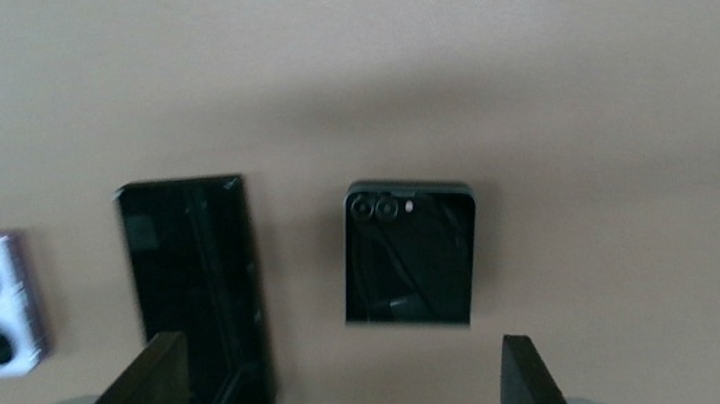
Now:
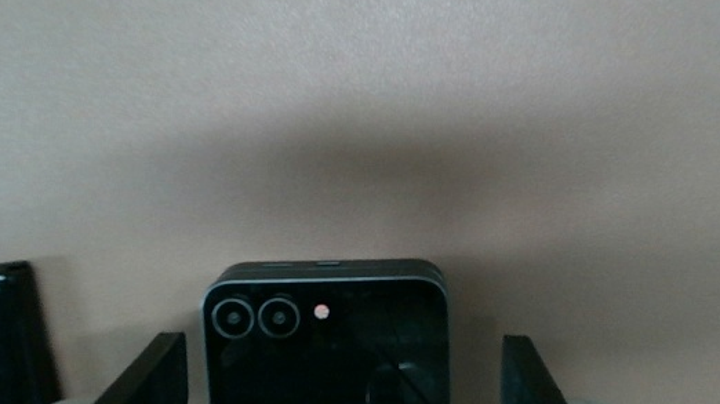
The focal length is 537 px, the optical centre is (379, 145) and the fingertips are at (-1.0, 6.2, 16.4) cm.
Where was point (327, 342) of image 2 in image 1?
[412, 222]
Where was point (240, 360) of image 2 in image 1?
[365, 232]
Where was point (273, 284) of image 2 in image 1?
[383, 190]
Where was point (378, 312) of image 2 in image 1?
[439, 207]
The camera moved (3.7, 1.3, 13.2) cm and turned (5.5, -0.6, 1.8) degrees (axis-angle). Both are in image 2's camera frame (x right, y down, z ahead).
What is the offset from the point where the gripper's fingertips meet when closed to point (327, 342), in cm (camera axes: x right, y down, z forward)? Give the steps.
Same point in image 1: (412, 222)
Lens distortion: small
With the camera's turn undone = (412, 222) rotated by (-5.5, 0.6, -1.8) degrees = (422, 274)
Disparity in x = 422 - 327 = 95 px
Pixels from centre = 422 - 379 = 43 px
Depth = (focal length * move right - pixels from centre * move ahead) / disparity = (537 * 3.7 - 43 * 13.2) / 95 = (1986.9 - 567.6) / 95 = 1419.3 / 95 = 14.9 cm
Right of the camera = (x - centre x) * depth / focal length = (327 - 379) * 14.9 / 537 = -1.4 cm
Down from the camera = (y - centre y) * depth / focal length = (342 - 145) * 14.9 / 537 = 5.5 cm
From the fingertips = (right, down, depth) - fingertips = (-1.4, 5.5, 14.9) - (-1.0, 6.2, 16.4) = (-0.4, -0.7, -1.5) cm
Is that point where the fingertips would close? yes
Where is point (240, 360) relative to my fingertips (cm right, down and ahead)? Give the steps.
Same point in image 1: (365, 232)
Lens distortion: small
With the camera's turn undone = (365, 232) rotated by (-5.5, 0.6, -1.8) degrees = (374, 286)
Disparity in x = 374 - 240 = 134 px
Pixels from centre = 374 - 379 = -5 px
Depth = (focal length * move right - pixels from centre * move ahead) / disparity = (537 * 3.7 - (-5) * 13.2) / 134 = (1986.9 - (-66)) / 134 = 2052.9 / 134 = 15.3 cm
Right of the camera = (x - centre x) * depth / focal length = (240 - 379) * 15.3 / 537 = -4.0 cm
Down from the camera = (y - centre y) * depth / focal length = (360 - 145) * 15.3 / 537 = 6.1 cm
From the fingertips = (right, down, depth) - fingertips = (-4.0, 6.1, 15.3) - (-1.0, 6.2, 16.4) = (-3.0, -0.1, -1.1) cm
Is that point where the fingertips would close? maybe
